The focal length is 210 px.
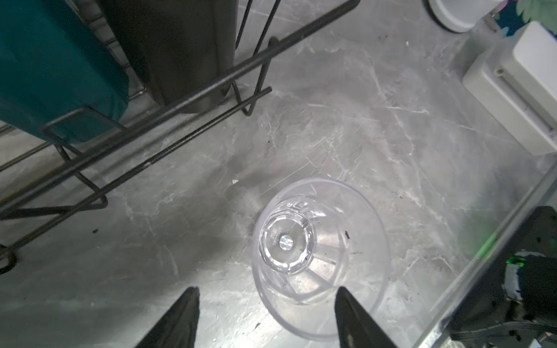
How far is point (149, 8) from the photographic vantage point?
0.301 feet

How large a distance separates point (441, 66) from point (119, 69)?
0.371 m

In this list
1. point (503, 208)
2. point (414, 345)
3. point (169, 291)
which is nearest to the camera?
point (169, 291)

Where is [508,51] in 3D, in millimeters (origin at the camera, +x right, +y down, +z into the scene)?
(265, -131, 259)

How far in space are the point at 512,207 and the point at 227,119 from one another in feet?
1.187

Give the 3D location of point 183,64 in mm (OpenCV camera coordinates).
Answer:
(-60, -64, 130)

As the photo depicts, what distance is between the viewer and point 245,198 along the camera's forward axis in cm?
20.2

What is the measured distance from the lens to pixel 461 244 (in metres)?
0.247

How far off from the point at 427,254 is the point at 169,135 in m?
0.298

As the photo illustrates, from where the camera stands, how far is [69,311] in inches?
6.05

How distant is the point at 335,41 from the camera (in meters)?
0.263

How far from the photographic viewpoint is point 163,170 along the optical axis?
190 millimetres

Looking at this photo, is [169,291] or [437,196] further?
[437,196]

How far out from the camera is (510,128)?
29.3 centimetres

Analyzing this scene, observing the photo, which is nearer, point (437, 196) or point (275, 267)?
point (275, 267)

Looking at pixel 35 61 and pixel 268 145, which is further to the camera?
pixel 268 145

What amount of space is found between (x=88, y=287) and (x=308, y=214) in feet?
0.649

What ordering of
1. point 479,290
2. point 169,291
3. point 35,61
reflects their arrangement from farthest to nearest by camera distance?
point 479,290 > point 169,291 > point 35,61

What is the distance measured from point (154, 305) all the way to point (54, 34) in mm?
183

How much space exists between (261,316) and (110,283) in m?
0.132

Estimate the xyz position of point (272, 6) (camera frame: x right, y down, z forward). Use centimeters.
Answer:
(-0.8, -18.5, 25.2)

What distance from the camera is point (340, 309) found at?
0.287ft

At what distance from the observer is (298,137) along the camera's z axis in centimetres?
22.7
